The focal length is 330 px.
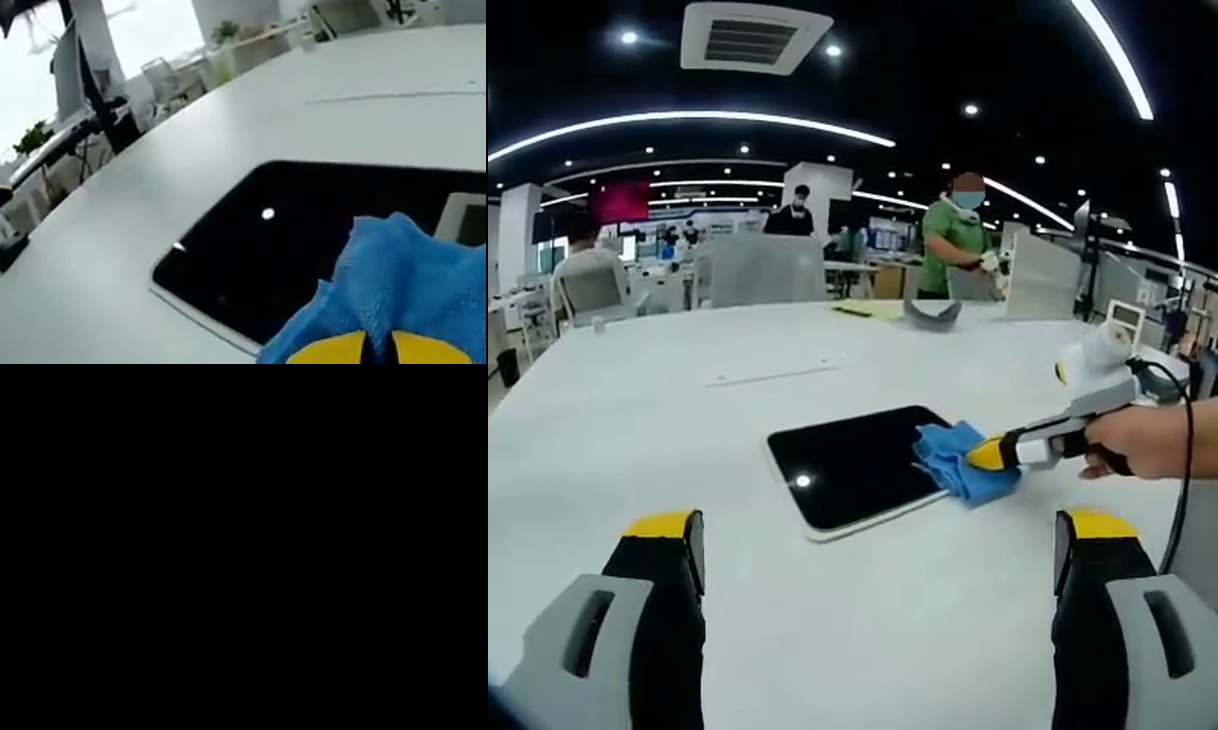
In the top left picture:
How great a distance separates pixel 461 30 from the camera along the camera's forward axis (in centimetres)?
62.1

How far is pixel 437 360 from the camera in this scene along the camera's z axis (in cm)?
7.2

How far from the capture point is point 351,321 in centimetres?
10.8

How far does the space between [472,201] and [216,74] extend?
13.078 ft

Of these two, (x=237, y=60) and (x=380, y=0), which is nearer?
(x=380, y=0)

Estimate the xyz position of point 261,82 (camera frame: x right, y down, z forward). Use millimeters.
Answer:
(34, -230, 739)

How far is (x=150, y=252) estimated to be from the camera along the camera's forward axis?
0.282m

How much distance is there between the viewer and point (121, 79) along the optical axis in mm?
4441

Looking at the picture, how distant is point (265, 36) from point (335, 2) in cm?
207.8

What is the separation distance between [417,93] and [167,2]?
5353 mm

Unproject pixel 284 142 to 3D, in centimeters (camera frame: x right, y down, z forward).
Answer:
(4.6, -4.3, 35.8)

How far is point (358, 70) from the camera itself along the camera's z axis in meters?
0.529

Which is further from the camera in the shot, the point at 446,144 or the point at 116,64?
the point at 116,64

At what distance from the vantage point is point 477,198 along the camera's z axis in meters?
0.155

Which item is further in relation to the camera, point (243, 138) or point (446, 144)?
point (243, 138)

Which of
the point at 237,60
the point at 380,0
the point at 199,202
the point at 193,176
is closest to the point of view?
the point at 199,202

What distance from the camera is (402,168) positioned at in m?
0.216

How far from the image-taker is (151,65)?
3891 mm

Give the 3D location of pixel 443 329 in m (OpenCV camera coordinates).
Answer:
(0.068, 0.055, 0.093)

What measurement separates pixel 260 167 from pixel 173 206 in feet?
0.334

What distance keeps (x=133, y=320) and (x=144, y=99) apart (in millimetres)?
4860

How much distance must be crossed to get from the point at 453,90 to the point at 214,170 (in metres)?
0.296

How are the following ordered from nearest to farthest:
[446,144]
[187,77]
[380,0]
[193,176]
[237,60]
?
[446,144], [193,176], [380,0], [237,60], [187,77]
